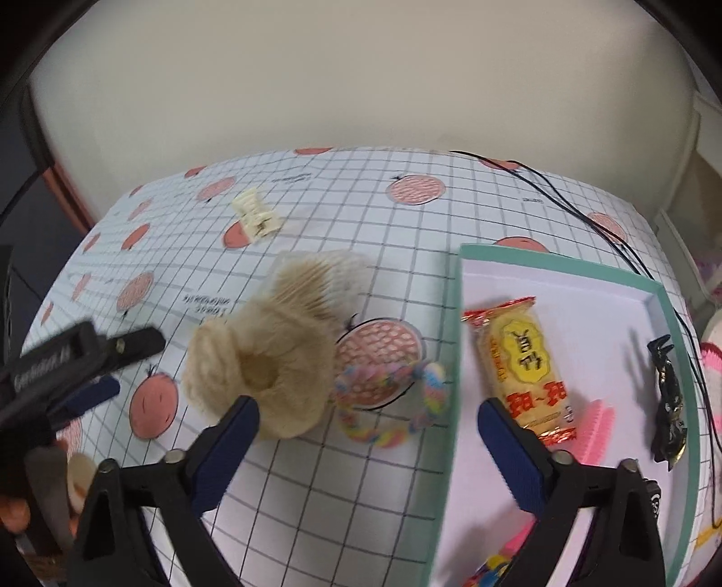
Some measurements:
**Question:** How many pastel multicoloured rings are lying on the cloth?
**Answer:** There is one pastel multicoloured ring on the cloth.

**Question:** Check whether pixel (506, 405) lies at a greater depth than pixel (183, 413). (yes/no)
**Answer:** No.

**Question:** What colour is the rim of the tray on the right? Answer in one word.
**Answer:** Green

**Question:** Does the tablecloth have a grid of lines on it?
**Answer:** Yes, the tablecloth is covered with a grid of dark lines.

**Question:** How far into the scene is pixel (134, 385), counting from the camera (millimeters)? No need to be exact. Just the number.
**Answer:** 194

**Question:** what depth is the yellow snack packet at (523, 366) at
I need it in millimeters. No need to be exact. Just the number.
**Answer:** 142

